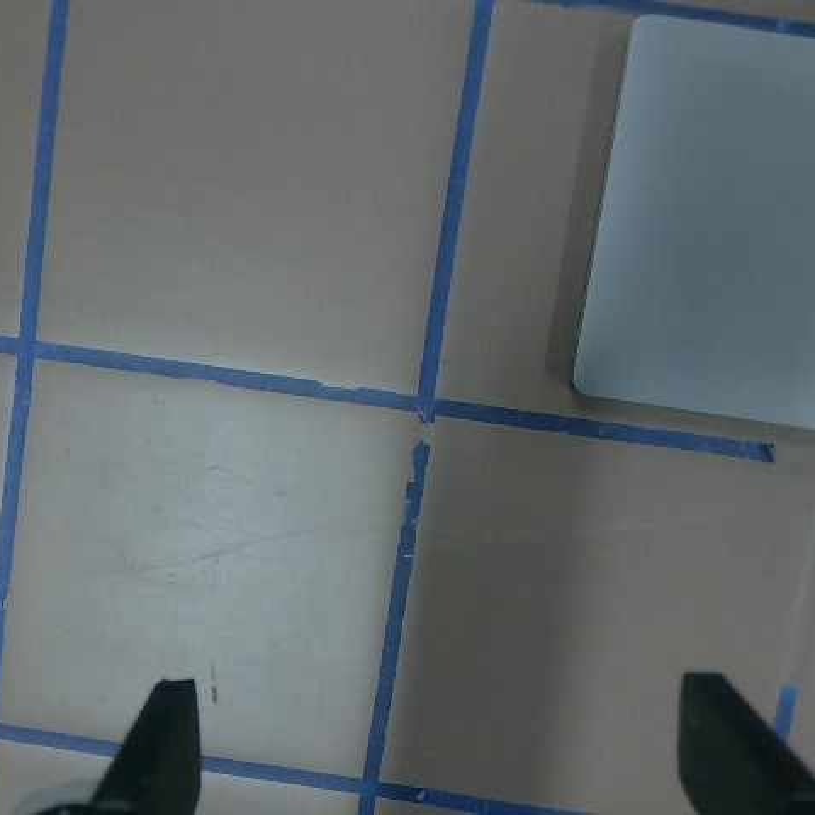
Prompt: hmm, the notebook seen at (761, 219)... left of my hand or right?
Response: The notebook seen at (761, 219)? right.

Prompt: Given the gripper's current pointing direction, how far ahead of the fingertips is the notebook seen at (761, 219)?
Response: Approximately 0.291 m.

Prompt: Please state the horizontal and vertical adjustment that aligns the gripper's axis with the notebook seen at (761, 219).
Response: Shift 0.204 m to the right and 0.134 m up.

